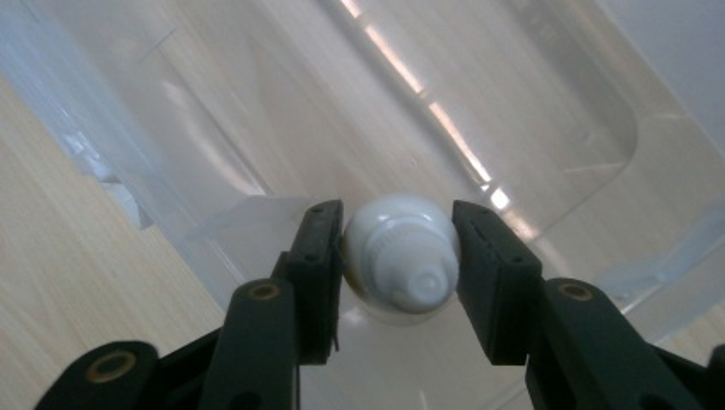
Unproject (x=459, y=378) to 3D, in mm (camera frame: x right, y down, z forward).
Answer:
(55, 97, 209)

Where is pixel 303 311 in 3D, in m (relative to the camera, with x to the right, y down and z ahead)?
(-0.012, 0.022, 0.077)

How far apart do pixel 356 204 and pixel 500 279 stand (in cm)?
13.5

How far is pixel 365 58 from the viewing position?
0.655 ft

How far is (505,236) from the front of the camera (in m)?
0.085

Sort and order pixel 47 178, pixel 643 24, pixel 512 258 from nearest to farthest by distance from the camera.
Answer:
1. pixel 512 258
2. pixel 643 24
3. pixel 47 178

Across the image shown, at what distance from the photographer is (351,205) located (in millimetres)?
205

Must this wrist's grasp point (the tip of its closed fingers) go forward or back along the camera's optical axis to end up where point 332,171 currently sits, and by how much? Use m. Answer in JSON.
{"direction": "forward", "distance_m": 0.092}

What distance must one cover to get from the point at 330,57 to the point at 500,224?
0.147 meters

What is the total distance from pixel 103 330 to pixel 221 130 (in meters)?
0.137

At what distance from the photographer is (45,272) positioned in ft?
0.706

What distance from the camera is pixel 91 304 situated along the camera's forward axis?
21.5 centimetres

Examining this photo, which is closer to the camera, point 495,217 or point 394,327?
point 495,217

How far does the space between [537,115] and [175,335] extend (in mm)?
238

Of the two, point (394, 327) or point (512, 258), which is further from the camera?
point (394, 327)

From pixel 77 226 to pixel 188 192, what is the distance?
69 millimetres

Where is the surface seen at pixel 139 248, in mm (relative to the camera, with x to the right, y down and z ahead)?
(-127, 24, 212)

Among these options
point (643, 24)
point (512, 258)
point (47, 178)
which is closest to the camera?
point (512, 258)

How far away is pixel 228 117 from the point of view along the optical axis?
0.205m

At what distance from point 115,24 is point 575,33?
250 millimetres

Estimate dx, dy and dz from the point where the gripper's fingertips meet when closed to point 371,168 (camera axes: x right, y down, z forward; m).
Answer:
(-0.003, -0.029, 0.091)

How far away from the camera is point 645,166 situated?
0.644 feet

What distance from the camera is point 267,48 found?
0.661ft

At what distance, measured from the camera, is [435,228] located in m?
0.088

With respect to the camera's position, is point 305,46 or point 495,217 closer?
point 495,217

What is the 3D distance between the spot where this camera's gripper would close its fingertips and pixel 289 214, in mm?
106

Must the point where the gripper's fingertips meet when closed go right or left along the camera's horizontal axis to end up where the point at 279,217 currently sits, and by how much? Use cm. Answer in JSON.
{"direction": "left", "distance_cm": 5.4}
